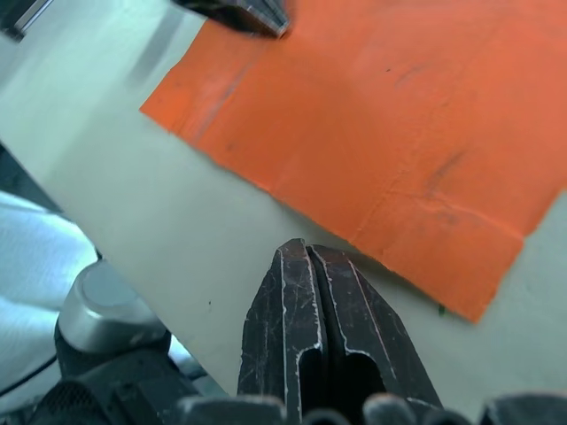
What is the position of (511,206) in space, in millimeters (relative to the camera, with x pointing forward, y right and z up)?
(80, 53, 1)

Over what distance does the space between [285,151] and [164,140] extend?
0.207 feet

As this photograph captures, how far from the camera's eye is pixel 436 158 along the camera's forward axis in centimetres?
8.9

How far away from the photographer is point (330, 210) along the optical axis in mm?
98

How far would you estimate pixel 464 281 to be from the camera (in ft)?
0.260

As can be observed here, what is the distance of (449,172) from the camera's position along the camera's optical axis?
87 millimetres

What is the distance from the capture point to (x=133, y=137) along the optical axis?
0.162 m

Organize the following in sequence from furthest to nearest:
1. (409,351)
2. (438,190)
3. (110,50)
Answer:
(110,50)
(438,190)
(409,351)

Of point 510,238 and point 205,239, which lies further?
point 205,239

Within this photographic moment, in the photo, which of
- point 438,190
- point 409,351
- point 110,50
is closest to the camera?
point 409,351

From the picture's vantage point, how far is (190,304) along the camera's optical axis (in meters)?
0.124

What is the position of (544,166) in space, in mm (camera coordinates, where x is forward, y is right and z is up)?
(80, 61, 10)

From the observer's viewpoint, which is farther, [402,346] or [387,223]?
[387,223]

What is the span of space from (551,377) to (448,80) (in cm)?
7.4

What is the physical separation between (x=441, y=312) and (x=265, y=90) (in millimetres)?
92

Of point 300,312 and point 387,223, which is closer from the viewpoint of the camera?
point 300,312

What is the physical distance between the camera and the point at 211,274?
4.69 inches

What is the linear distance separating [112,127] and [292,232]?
0.405 feet

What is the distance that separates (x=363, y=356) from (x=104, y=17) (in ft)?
0.839

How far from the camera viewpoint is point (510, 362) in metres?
0.075

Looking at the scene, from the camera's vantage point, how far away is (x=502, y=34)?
0.091 m

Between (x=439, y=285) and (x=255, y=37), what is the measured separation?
11.4cm

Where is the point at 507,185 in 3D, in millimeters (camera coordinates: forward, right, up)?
(81, 53, 6)
